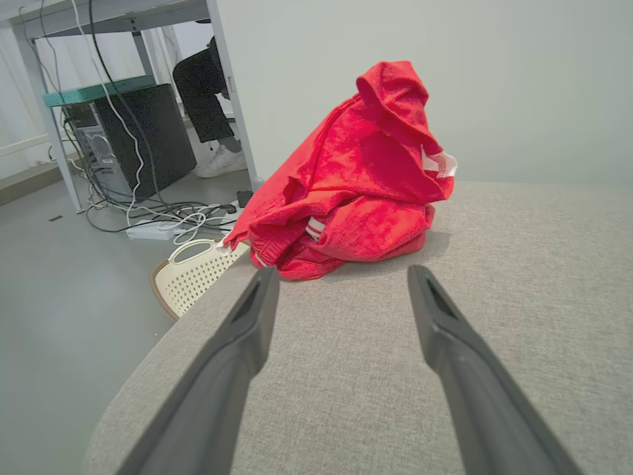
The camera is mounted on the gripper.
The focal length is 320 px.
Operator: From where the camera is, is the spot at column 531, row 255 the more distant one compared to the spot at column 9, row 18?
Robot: nope
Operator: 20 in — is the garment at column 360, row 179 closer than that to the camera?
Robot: yep
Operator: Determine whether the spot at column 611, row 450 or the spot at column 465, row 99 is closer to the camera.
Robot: the spot at column 611, row 450
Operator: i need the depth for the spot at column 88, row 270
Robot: 44.7 in
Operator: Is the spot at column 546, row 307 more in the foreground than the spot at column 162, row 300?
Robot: yep
